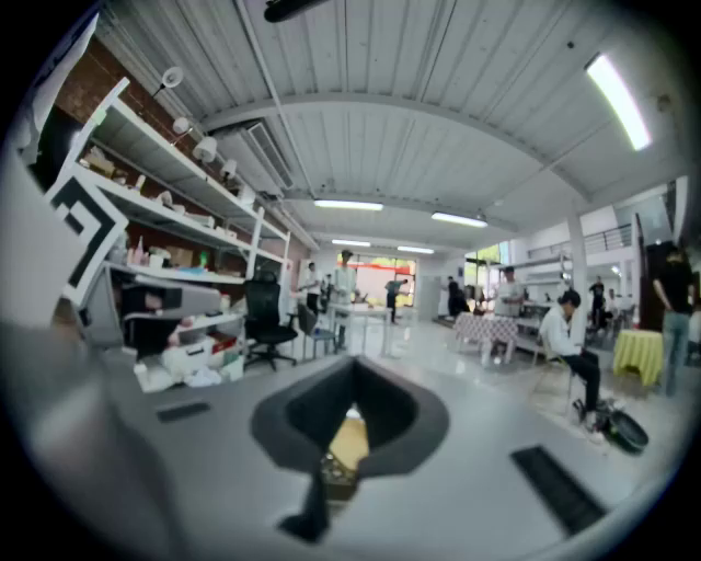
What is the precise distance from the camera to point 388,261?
5.800m

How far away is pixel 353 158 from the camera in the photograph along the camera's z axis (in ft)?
6.973

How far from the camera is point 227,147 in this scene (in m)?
1.414

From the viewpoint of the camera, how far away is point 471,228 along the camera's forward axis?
362.6cm

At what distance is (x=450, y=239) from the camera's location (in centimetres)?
465.5

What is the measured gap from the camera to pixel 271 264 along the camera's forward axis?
2932mm

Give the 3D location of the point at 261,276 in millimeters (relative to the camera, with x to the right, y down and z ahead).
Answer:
(-1218, 23, 1958)

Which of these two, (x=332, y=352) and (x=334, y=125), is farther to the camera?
(x=332, y=352)

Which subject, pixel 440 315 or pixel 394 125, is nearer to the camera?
pixel 394 125

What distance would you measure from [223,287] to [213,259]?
441mm

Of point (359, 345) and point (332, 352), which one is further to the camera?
point (359, 345)

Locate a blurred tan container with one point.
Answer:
(348, 443)

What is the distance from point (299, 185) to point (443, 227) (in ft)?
11.764

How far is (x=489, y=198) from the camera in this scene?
94.93 inches

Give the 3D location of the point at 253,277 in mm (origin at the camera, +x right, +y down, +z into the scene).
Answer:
(-1267, 35, 1857)

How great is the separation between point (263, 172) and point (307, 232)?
292.8 cm

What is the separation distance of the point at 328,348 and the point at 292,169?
9.872ft

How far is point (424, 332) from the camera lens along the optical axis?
419.0 centimetres
